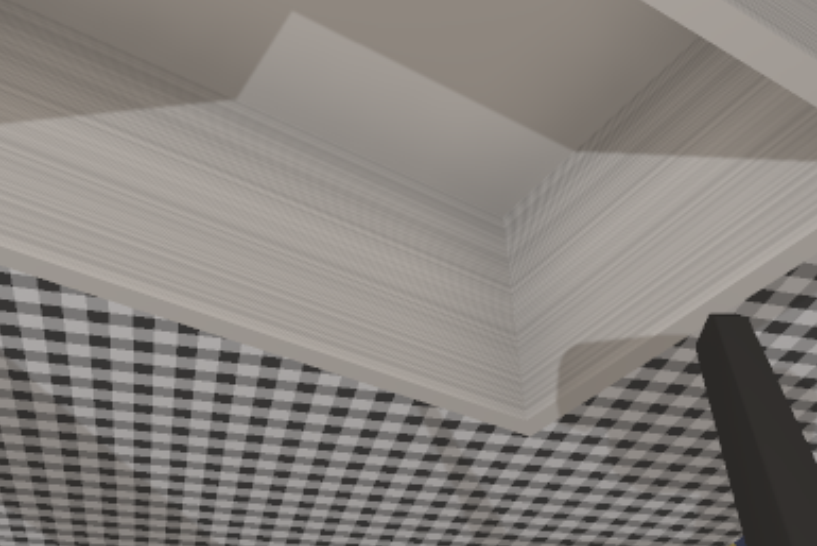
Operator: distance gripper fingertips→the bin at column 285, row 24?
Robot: 13.5cm
